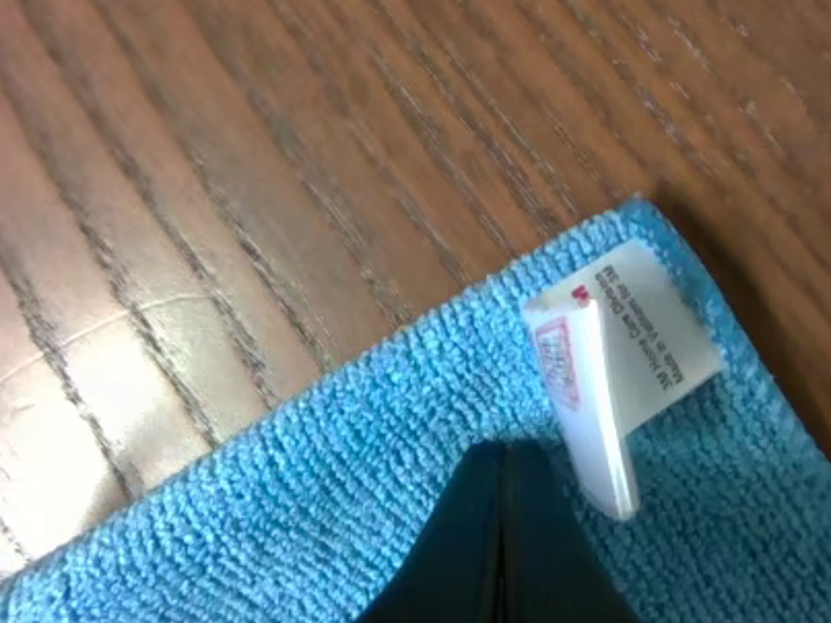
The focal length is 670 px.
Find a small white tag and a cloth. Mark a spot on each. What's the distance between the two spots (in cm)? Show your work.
Small white tag: pixel (625, 349), depth ≈ 8.9 cm
Cloth: pixel (264, 543), depth ≈ 9.2 cm
Offset across the image ≈ 5.6 cm
Depth offset = 9.2 - 8.9 = 0.3 cm
Distance = √(offset across the image² + depth offset²) = √(5.6² + 0.3²) = 5.6 cm
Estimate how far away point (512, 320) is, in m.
0.093
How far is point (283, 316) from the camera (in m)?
0.102
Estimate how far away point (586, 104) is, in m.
0.102
